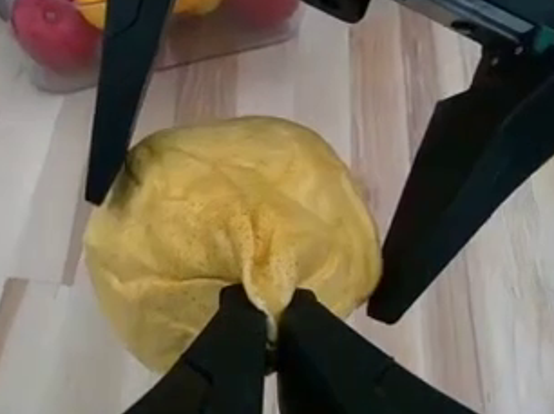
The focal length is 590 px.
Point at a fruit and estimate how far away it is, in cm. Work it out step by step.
Location: (58, 28)
Opposite edges: (19, 42), (77, 12)
Span in pixels = √((77 - 19)² + (42 - 12)²) = 65 px
Real span ≈ 4.9 cm
Depth = focal length × real span / span in pixels = 590 × 4.9 / 65 = 44.5 cm
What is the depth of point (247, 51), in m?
0.488
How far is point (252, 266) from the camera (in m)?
0.108
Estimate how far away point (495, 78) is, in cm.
15.6
